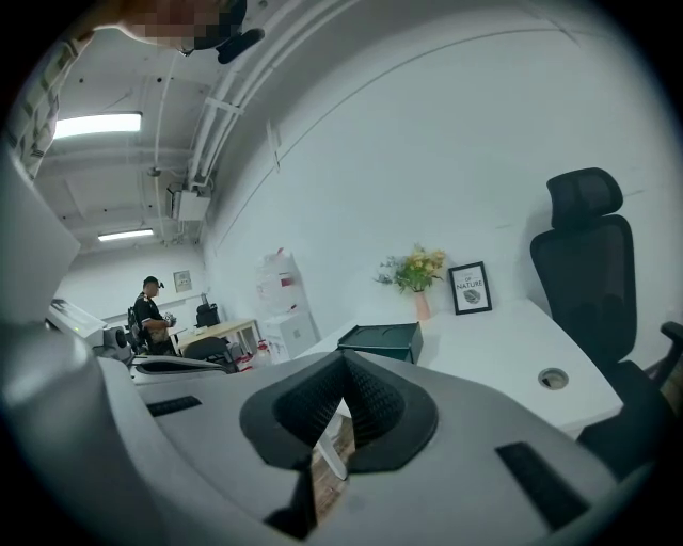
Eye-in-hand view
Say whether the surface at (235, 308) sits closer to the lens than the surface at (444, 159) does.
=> No.
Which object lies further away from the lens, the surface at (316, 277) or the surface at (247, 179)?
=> surface at (247, 179)
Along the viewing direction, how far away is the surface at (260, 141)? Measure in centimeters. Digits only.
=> 138.9
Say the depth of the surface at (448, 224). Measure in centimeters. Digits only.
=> 62.0
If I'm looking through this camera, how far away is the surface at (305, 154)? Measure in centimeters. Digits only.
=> 104.0
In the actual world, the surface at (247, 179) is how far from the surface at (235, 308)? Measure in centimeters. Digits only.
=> 211.4
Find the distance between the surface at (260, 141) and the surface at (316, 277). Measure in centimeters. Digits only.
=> 166.6
